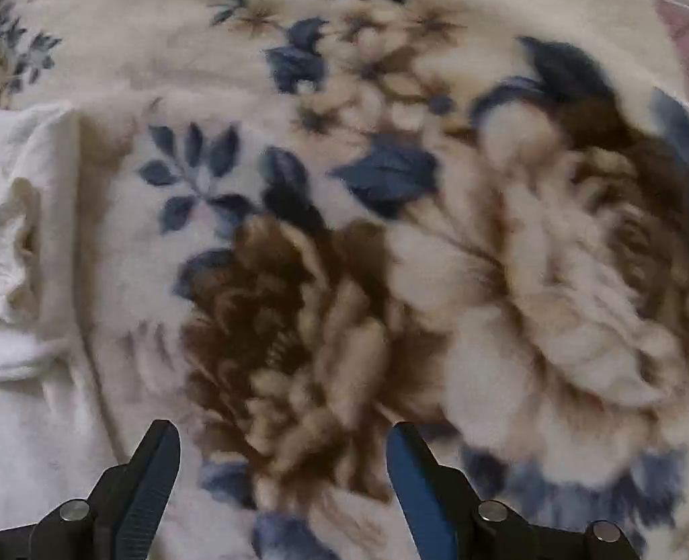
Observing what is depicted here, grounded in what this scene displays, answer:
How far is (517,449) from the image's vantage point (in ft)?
0.627

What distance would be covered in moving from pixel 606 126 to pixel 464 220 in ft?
0.338

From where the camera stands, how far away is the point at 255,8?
0.212 meters

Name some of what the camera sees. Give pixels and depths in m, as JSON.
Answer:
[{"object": "blanket", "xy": [420, 269], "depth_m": 0.203}]

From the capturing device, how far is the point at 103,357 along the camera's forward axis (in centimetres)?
23.7

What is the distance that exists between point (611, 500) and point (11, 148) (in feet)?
1.584

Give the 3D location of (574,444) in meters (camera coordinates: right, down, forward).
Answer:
(0.127, 0.082, 0.184)

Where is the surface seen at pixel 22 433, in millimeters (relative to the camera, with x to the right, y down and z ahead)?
(-267, 123, 248)

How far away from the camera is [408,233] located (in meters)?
0.203

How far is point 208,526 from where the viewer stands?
9.02 inches

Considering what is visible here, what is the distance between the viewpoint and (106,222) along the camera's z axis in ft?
0.753

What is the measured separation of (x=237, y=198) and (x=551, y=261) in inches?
6.62

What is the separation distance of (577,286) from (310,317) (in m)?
0.140

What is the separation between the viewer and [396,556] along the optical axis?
196 millimetres

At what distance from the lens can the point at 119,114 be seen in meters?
0.229
